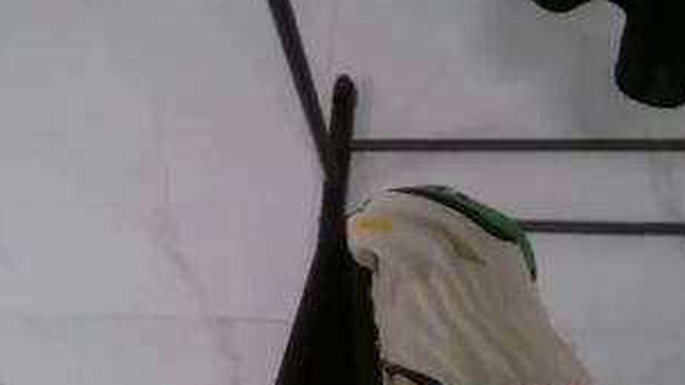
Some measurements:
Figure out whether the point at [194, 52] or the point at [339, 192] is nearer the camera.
the point at [339, 192]

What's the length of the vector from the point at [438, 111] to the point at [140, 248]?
1.8 feet

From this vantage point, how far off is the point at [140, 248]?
3.9 feet

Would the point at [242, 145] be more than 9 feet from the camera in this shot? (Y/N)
N

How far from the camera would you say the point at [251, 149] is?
4.1 feet

